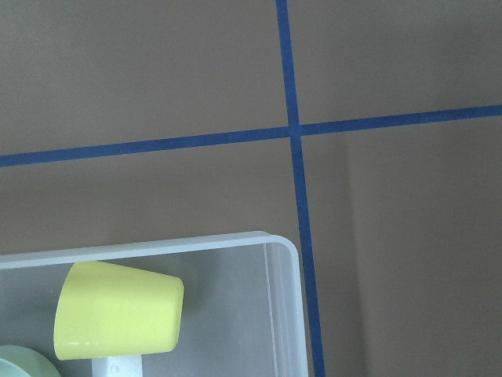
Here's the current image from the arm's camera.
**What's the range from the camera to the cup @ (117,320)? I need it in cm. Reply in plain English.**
In camera coordinates, the cup @ (117,320) has a depth of 26.5 cm.

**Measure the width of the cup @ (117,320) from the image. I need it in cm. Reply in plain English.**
The span of the cup @ (117,320) from edge to edge is 8.8 cm.

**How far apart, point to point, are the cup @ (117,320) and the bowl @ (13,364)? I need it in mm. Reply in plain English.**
The distance separating the cup @ (117,320) and the bowl @ (13,364) is roughly 116 mm.

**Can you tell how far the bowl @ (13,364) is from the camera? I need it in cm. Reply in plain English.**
Measured from the camera, the bowl @ (13,364) is 30.0 cm away.

